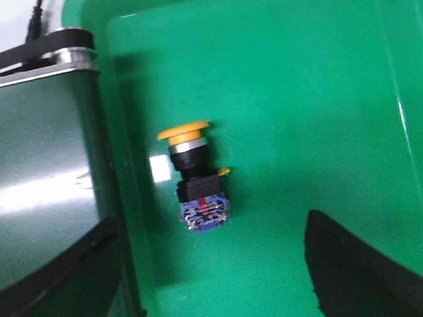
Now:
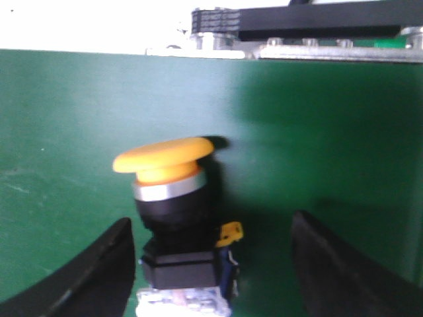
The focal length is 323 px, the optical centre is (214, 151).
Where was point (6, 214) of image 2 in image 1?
out of view
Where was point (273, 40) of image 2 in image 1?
out of view
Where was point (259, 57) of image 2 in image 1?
out of view
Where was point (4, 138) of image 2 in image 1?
out of view
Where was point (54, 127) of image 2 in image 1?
out of view
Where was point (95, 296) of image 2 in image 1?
on the gripper
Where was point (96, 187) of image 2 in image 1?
out of view
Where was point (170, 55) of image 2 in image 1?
out of view
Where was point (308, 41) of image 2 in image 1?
out of view
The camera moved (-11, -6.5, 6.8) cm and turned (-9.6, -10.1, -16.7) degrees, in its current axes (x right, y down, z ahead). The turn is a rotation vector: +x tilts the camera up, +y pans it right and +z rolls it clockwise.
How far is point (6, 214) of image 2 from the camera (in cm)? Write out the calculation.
Match in image 1: out of view, so can't triangulate
Depth by eye ≈ 16.2 cm
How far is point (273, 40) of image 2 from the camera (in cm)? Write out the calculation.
Match in image 1: out of view, so can't triangulate
Depth by eye ≈ 13.1 cm
